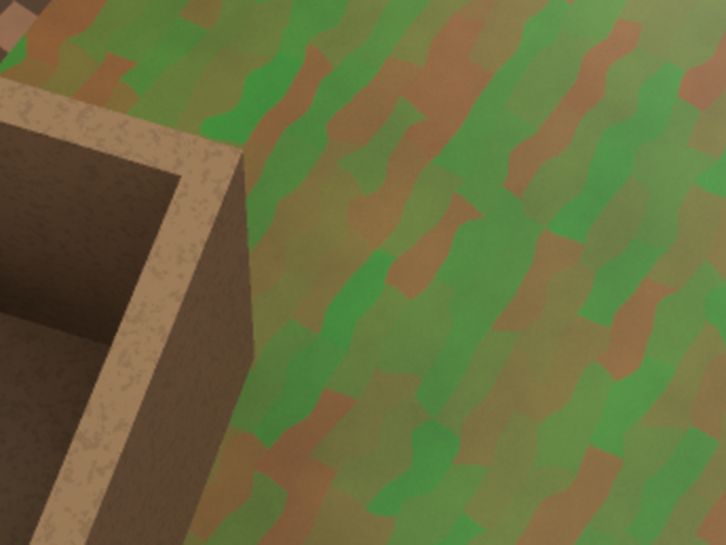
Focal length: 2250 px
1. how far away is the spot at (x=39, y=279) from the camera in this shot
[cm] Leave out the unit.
62.0
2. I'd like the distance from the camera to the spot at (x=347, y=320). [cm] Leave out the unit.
65.4
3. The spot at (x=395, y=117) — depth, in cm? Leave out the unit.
68.4
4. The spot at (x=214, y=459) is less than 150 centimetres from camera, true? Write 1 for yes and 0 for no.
1
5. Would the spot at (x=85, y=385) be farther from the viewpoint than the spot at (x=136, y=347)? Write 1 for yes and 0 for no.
1
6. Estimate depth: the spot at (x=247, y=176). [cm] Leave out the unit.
67.4
